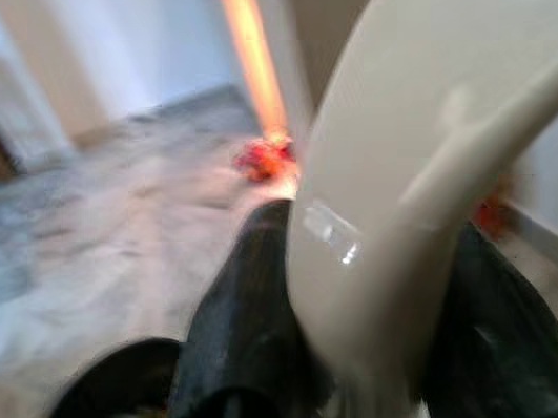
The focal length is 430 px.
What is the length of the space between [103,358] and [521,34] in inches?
37.29

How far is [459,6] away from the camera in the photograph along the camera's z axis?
0.217ft

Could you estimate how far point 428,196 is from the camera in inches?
2.66

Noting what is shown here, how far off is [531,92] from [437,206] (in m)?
0.021

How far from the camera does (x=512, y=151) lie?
64mm

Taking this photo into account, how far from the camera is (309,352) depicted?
2.43 inches

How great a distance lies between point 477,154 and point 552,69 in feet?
0.047

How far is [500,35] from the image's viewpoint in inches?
2.42

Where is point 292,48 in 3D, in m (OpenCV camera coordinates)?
(0.031, -0.362, 0.974)

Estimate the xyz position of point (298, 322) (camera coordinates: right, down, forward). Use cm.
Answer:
(0.3, 1.7, 6.2)

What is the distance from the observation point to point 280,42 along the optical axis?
1108 millimetres

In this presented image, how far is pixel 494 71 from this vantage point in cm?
6.1

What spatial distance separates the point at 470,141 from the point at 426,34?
0.067ft

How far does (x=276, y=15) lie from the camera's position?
1.023 meters

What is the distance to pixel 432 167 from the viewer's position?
6.7 cm

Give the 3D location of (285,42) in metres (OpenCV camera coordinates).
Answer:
(0.016, -0.396, 1.025)
